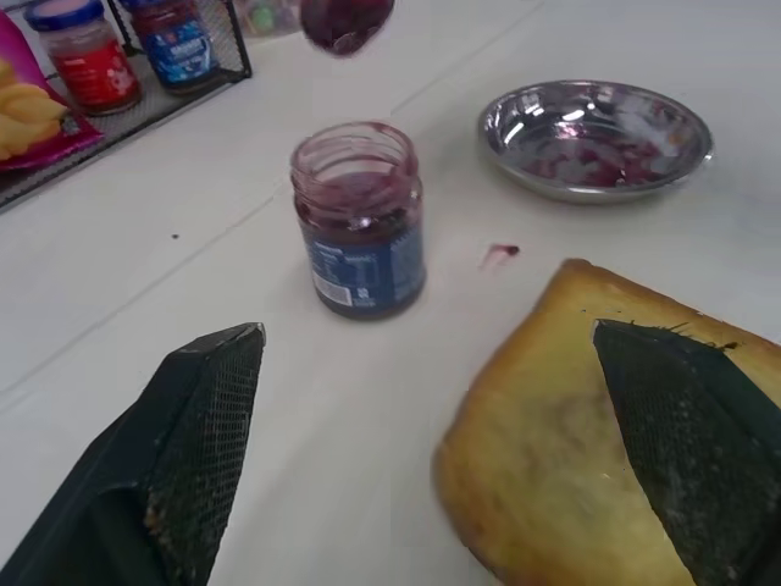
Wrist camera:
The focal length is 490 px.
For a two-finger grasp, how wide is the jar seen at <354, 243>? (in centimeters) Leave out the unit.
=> 5.3
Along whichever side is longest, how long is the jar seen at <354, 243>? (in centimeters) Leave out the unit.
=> 9.0
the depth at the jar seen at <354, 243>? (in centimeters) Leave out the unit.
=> 20.4
